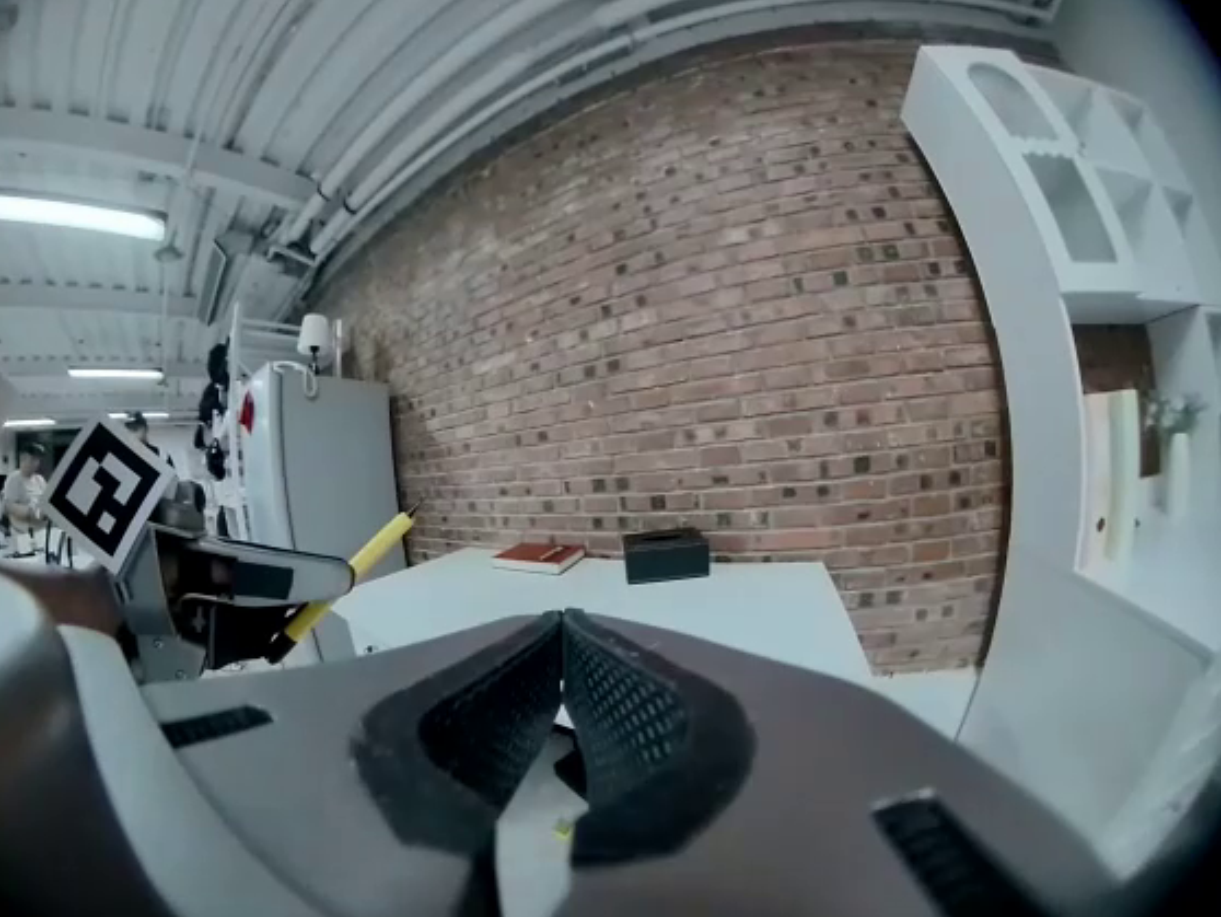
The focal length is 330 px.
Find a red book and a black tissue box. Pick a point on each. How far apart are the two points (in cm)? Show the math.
Red book: at (528, 556), depth ≈ 95.3 cm
Black tissue box: at (659, 556), depth ≈ 73.5 cm
Offset in the image plane ≈ 34.2 cm
Depth offset = 95.3 - 73.5 = 21.8 cm
Straight-line distance = √(offset in the image plane² + depth offset²) = √(34.2² + 21.8²) = 40.6 cm
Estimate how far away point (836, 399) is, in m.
0.67
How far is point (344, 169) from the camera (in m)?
1.06
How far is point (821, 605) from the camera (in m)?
0.49
